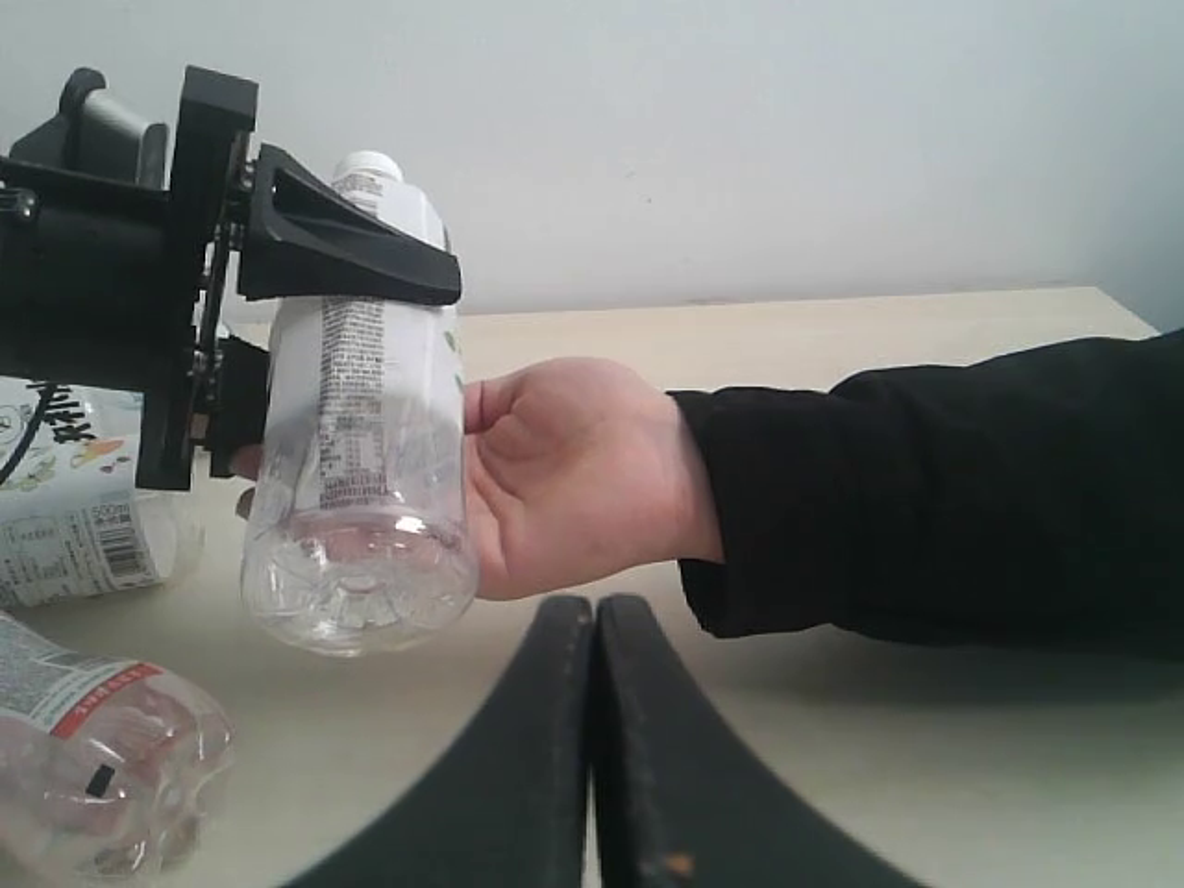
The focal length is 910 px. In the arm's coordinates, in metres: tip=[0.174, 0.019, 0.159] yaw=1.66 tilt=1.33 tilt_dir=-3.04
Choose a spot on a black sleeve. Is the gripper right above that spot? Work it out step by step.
Black sleeve: at (925, 491)
Where the gripper would land: below the picture
Offset right in the picture ≈ 0.104 m
Offset up in the picture ≈ 0.146 m
Picture right, in the arm's axes = (cos(yaw), sin(yaw)) = (cos(1.66), sin(1.66)) = (-0.089, 0.996)
Picture up, in the arm's axes = (-sin(yaw), cos(yaw)) = (-0.996, -0.089)
Move = offset right × picture right + offset up × picture up = 0.104 × (-0.089, 0.996) + 0.146 × (-0.996, -0.089) = (-0.155, 0.091) m
New position = tip + move = (0.174, 0.019) + (-0.155, 0.091) = (0.019, 0.110) m
Distance to move = √((-0.155)² + 0.091²) = 0.180 m
Lined up (within 0.02 m)? 0.180 ≥ 0.02, so no
